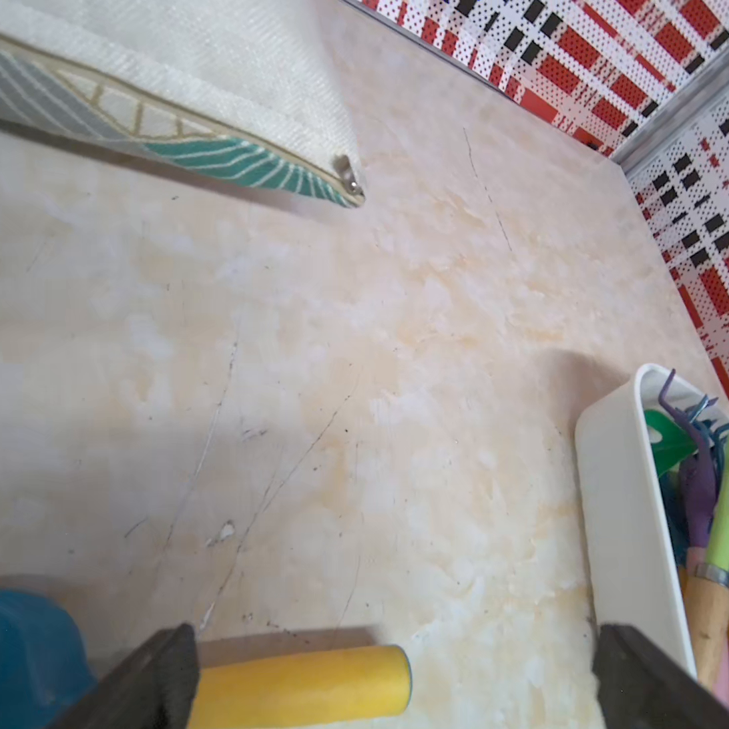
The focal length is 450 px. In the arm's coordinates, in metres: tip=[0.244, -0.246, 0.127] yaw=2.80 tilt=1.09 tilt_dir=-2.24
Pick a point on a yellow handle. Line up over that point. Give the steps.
Yellow handle: at (300, 687)
Where the gripper would land: (249, 662)
Error right in the picture ≈ 0.020 m
Error up in the picture ≈ -0.008 m
Picture right, in the arm's axes = (cos(yaw), sin(yaw)) = (cos(2.80), sin(2.80)) = (-0.942, 0.335)
Picture up, in the arm's axes = (-sin(yaw), cos(yaw)) = (-0.335, -0.942)
Move = error right · picture right + error up · picture up = 0.020 · (-0.942, 0.335) + (-0.008) · (-0.335, -0.942) = (-0.016, 0.014) m
Goal = tip + move = (0.244, -0.246) + (-0.016, 0.014) = (0.228, -0.232) m
Distance to move = √((-0.016)² + 0.014²) = 0.021 m
Lined up before moving (within 0.02 m)? 0.021 ≥ 0.02, so no
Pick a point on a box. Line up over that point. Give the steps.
Box: at (620, 484)
Where the gripper would land: (249, 662)
Error right in the picture ≈ 0.223 m
Error up in the picture ≈ 0.098 m
Picture right, in the arm's axes = (cos(yaw), sin(yaw)) = (cos(2.80), sin(2.80)) = (-0.942, 0.335)
Picture up, in the arm's axes = (-sin(yaw), cos(yaw)) = (-0.335, -0.942)
Move = error right · picture right + error up · picture up = 0.223 · (-0.942, 0.335) + 0.098 · (-0.335, -0.942) = (-0.243, -0.018) m
Goal = tip + move = (0.244, -0.246) + (-0.243, -0.018) = (0.001, -0.264) m
Distance to move = √((-0.243)² + (-0.018)²) = 0.244 m
Lined up before moving (within 0.02 m)? 0.244 ≥ 0.02, so no
